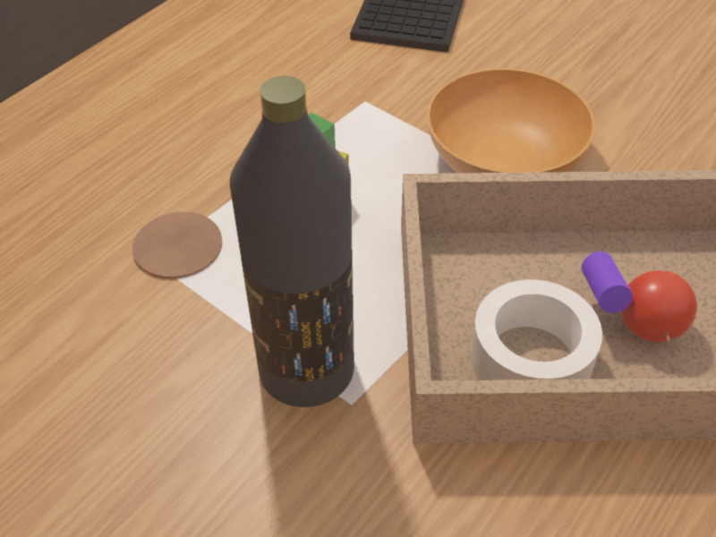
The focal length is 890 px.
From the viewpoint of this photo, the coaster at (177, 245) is 92 cm away.
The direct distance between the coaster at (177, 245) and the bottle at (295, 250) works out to 31 cm.
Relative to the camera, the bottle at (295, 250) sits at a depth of 64 cm.
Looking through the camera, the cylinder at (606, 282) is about 80 cm away.
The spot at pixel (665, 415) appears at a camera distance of 73 cm.
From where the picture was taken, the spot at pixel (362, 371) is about 81 cm away.
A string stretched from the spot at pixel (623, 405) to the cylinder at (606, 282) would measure 12 cm.
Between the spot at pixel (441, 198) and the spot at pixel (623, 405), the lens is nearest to the spot at pixel (623, 405).
